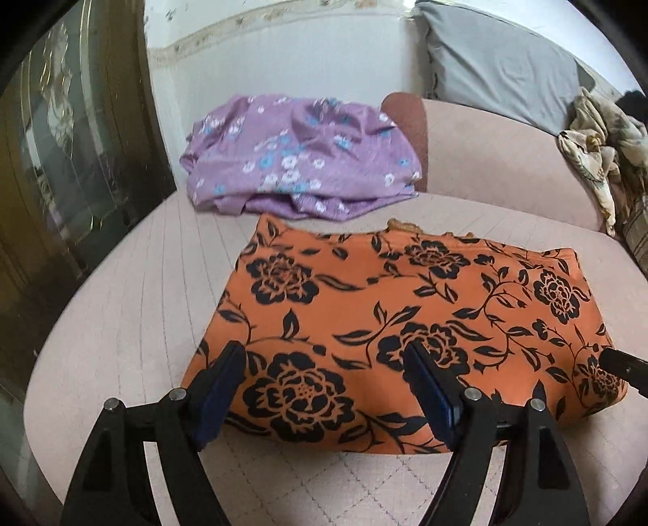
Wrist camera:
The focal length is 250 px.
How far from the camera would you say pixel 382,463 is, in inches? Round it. The camera sees pixel 382,463 at a depth of 5 inches.
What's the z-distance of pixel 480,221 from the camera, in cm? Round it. The distance from the camera to pixel 480,221 is 38 centimetres.
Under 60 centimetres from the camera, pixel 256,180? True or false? True
